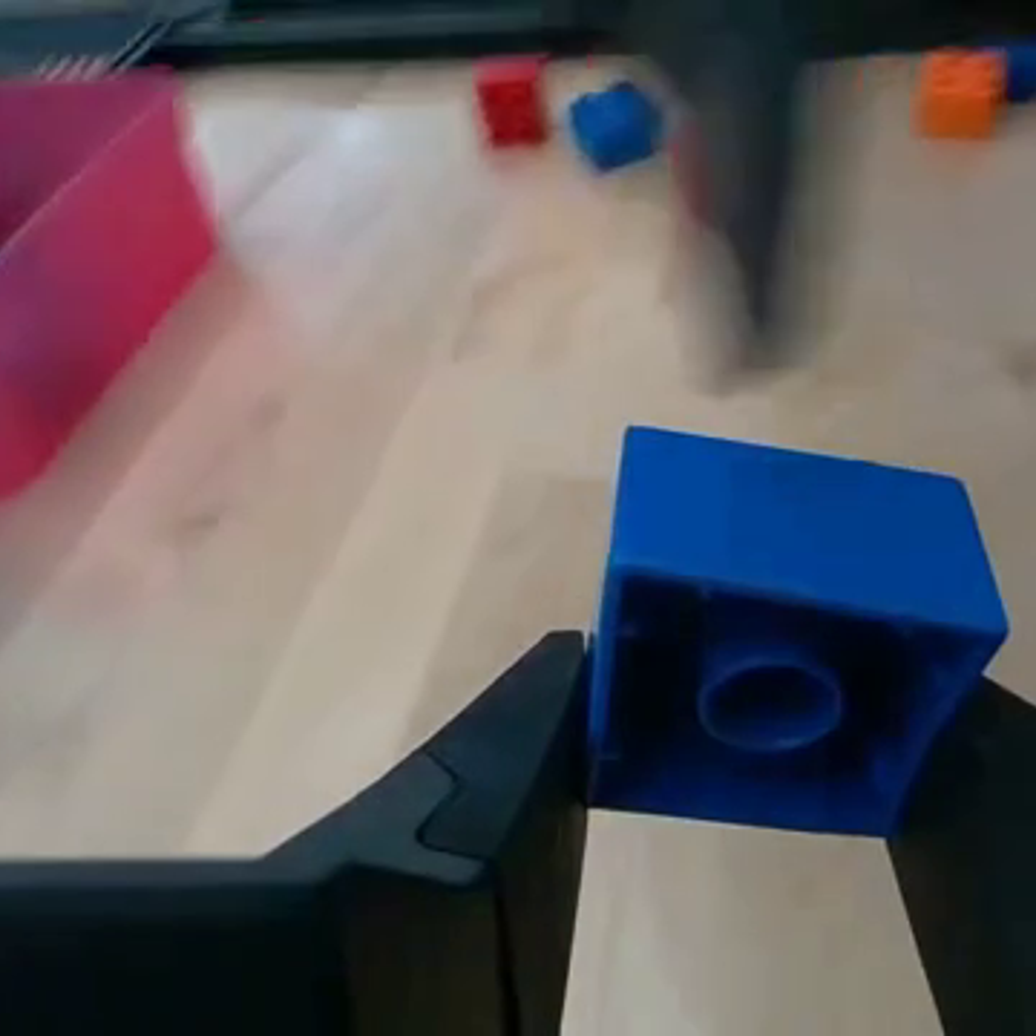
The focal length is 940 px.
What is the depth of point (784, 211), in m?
0.086
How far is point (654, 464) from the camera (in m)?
0.082
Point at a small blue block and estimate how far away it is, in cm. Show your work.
Position in the image: (617, 119)
Opposite edges: (606, 90), (629, 161)
Apparent span = sqrt((629 - 606)^2 + (161 - 90)^2) = 75 px
Physical span ≈ 3.3 cm
Distance = focal length * physical span / apparent span = 940 * 3.3 / 75 = 41.4 cm
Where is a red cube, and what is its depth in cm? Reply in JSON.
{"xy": [507, 84], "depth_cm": 42.0}
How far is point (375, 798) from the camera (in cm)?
6.8
